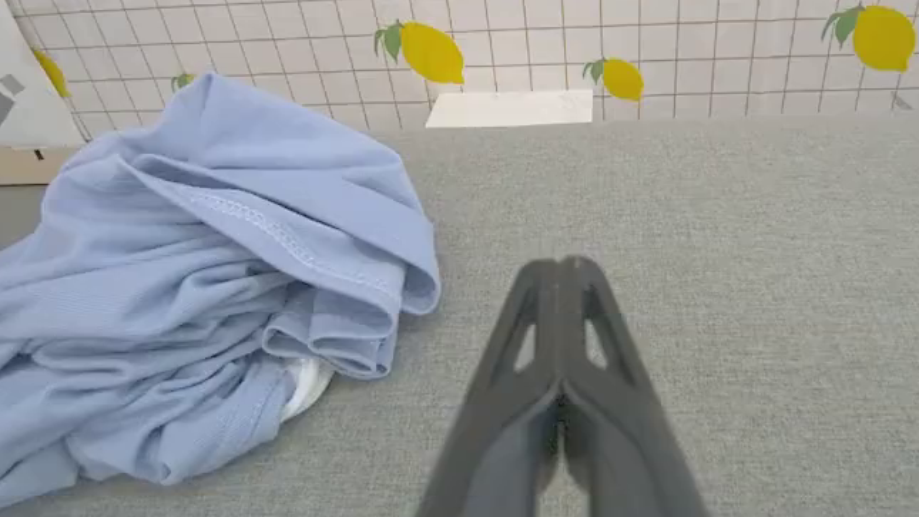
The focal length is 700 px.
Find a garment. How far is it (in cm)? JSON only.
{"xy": [180, 299], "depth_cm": 23.1}
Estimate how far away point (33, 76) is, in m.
1.024
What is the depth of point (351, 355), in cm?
26.2
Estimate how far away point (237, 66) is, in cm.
98.3
